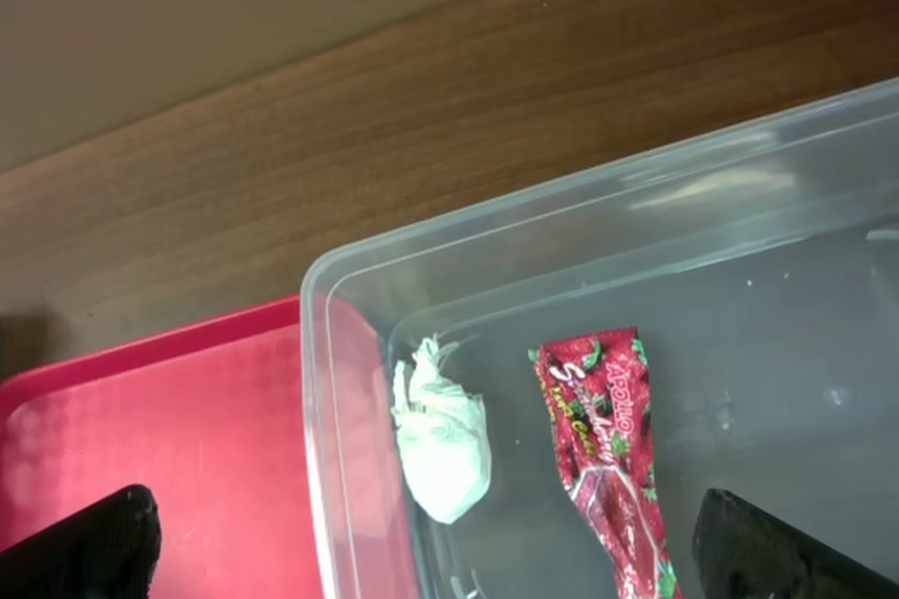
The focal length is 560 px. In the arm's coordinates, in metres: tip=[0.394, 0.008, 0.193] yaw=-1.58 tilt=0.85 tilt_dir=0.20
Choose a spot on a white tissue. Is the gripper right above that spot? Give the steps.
White tissue: at (444, 453)
Going straight down, the gripper lands at: (520, 533)
Error right in the picture ≈ -0.031 m
Error up in the picture ≈ 0.035 m
Picture right, in the arm's axes = (cos(yaw), sin(yaw)) = (cos(-1.58), sin(-1.58)) = (-0.009, -1.000)
Picture up, in the arm's axes = (-sin(yaw), cos(yaw)) = (1.000, -0.009)
Move = error right × picture right + error up × picture up = -0.031 × (-0.009, -1.000) + 0.035 × (1.000, -0.009) = (0.035, 0.031) m
New position = tip + move = (0.394, 0.008) + (0.035, 0.031) = (0.429, 0.039) m
Distance to move = √(0.035² + 0.031²) = 0.047 m
Lined up (within 0.02 m)? 0.047 ≥ 0.02, so no
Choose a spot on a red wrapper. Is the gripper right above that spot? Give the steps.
Red wrapper: at (613, 475)
Going straight down, the gripper lands at: (520, 533)
Error right in the picture ≈ 0.046 m
Error up in the picture ≈ 0.025 m
Picture right, in the arm's axes = (cos(yaw), sin(yaw)) = (cos(-1.58), sin(-1.58)) = (-0.009, -1.000)
Picture up, in the arm's axes = (-sin(yaw), cos(yaw)) = (1.000, -0.009)
Move = error right × picture right + error up × picture up = 0.046 × (-0.009, -1.000) + 0.025 × (1.000, -0.009) = (0.025, -0.046) m
New position = tip + move = (0.394, 0.008) + (0.025, -0.046) = (0.419, -0.038) m
Distance to move = √(0.025² + (-0.046)²) = 0.052 m
Lined up (within 0.02 m)? 0.052 ≥ 0.02, so no
